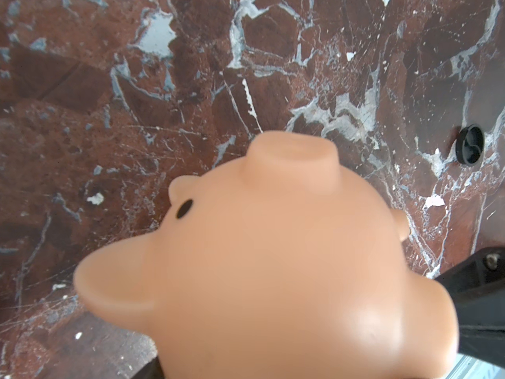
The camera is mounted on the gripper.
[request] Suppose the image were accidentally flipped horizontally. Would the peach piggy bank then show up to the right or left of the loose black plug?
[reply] right
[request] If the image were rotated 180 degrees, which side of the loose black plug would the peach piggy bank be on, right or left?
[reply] right
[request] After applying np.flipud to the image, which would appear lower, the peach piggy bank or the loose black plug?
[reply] the loose black plug
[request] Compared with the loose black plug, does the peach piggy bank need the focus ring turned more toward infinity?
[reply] no
